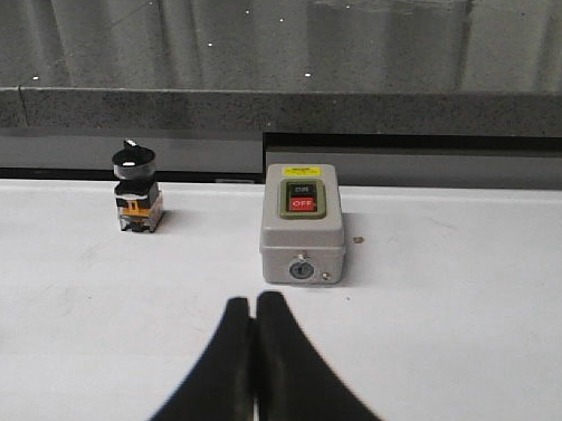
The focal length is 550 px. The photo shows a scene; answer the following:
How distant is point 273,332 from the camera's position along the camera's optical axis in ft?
0.312

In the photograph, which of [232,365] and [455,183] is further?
[455,183]

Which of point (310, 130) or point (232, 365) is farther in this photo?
point (310, 130)

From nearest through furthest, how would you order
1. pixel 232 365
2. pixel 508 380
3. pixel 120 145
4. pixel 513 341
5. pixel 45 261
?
pixel 232 365 → pixel 508 380 → pixel 513 341 → pixel 45 261 → pixel 120 145

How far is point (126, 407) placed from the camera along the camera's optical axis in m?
0.310

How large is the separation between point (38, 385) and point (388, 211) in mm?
307

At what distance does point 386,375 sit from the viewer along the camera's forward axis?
0.332 meters

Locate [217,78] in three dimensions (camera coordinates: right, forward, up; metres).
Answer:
(-0.060, 0.509, 0.124)

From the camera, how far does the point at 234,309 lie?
105mm

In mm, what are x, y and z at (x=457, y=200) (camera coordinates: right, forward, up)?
(159, 508, 9)

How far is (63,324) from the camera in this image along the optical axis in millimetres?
365

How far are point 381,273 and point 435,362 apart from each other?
0.088 meters

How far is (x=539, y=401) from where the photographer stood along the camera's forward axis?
31.8cm

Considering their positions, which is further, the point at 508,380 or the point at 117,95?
the point at 117,95

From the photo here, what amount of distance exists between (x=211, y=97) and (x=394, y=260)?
8.23 inches

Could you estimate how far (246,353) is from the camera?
88 mm

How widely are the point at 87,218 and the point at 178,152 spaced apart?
0.352 ft

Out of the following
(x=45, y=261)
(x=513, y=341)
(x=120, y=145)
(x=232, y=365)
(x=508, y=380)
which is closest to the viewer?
(x=232, y=365)

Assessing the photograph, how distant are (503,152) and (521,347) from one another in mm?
218

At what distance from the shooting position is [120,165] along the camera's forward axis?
1.409ft

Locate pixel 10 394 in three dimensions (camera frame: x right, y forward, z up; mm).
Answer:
(-155, 315, -106)

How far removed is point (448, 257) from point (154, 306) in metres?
0.224

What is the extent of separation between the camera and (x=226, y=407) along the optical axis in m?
0.074
